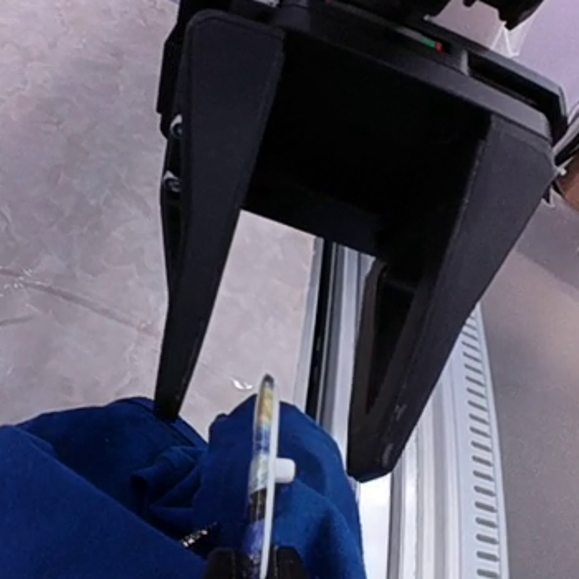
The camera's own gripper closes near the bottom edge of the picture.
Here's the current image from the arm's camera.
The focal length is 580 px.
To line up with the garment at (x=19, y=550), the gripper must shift left.
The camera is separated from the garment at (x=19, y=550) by 12 centimetres.
